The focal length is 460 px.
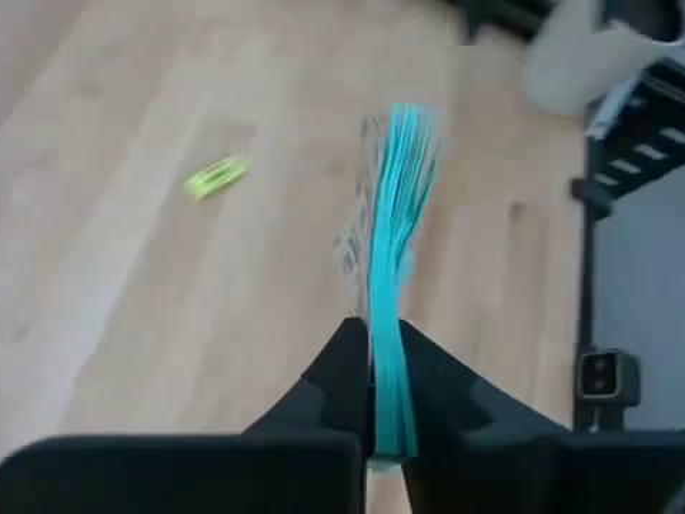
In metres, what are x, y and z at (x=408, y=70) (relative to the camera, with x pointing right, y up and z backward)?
(0.075, 0.212, -0.528)

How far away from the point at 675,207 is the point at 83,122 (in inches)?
78.86

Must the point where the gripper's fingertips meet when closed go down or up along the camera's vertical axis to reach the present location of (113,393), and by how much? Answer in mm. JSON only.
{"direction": "down", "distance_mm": 79}

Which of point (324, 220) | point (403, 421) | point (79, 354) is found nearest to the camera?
point (403, 421)

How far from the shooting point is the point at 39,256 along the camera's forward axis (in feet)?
1.139

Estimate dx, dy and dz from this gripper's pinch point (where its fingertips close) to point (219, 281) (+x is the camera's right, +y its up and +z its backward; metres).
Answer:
(-0.111, 0.000, -0.272)

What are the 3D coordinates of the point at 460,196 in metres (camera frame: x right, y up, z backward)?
(0.123, 0.064, -0.488)

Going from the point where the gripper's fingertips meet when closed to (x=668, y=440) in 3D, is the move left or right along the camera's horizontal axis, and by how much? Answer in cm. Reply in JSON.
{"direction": "right", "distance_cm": 1.7}

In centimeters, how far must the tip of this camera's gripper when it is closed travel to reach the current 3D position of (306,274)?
30.0

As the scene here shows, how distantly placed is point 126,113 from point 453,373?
420 mm

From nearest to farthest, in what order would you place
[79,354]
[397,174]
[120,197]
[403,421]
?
[403,421] → [397,174] → [79,354] → [120,197]

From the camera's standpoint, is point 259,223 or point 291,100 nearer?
point 259,223

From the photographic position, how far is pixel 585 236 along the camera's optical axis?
52.2 cm

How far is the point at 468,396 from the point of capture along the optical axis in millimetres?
68

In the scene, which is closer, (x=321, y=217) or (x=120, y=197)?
(x=120, y=197)

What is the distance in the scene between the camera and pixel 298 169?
0.441 meters

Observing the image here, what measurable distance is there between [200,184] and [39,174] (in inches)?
4.96

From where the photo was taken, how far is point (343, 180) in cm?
45.2

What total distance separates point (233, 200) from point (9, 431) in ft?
0.775

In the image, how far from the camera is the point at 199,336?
14.26 inches

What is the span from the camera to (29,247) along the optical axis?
1.139 ft

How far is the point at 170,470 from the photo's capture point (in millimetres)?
36

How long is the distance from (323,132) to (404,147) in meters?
0.369

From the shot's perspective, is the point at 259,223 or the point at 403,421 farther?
the point at 259,223

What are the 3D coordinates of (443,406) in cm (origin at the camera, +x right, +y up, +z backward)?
(1.4, -2.1, -6.5)

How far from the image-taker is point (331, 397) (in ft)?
0.223

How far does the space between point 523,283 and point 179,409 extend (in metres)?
0.344
